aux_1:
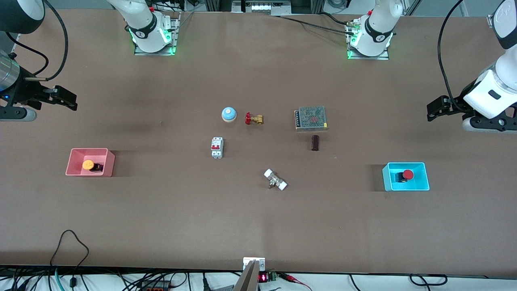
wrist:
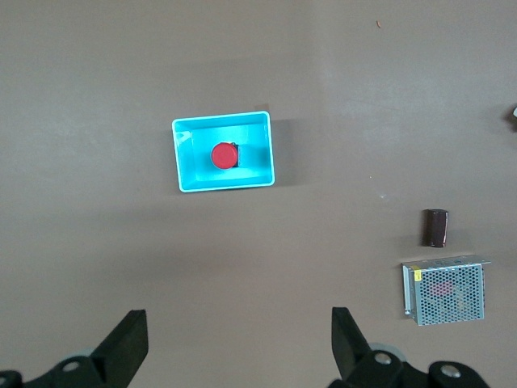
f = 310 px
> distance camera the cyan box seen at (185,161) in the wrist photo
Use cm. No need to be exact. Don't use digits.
Fifty centimetres
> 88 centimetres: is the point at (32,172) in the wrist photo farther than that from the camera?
No
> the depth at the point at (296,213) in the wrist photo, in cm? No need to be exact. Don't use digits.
Fifty-four centimetres
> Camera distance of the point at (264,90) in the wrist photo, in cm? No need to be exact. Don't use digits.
Fifty-two centimetres
